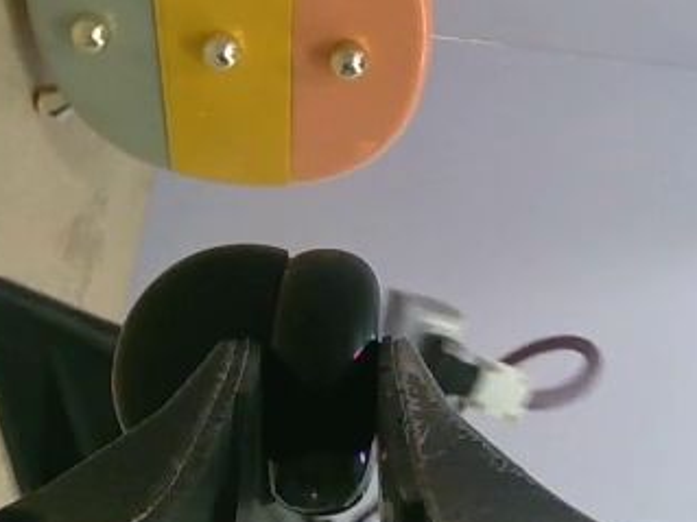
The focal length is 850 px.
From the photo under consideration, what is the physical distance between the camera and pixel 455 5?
0.865m

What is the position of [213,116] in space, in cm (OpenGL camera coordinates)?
(-8.4, 9.0, -52.9)

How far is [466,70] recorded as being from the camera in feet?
3.021

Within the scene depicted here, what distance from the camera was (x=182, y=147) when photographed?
1.808ft

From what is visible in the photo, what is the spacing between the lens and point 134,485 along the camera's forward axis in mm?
85

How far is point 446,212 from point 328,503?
0.757m

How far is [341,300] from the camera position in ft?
0.469

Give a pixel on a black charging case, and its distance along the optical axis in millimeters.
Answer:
[322,304], 142 millimeters

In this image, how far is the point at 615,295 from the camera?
88.0cm

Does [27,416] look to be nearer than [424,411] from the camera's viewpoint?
No

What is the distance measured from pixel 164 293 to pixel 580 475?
76.6 cm

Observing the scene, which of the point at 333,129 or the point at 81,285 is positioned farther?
the point at 81,285

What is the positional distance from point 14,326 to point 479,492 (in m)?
0.241

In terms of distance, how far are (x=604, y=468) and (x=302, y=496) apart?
771mm

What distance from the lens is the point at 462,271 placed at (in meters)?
0.879

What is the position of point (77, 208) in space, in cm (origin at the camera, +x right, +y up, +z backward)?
(-21.2, 4.2, -66.8)

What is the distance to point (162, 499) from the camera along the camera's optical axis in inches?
3.22

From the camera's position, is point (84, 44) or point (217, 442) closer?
point (217, 442)
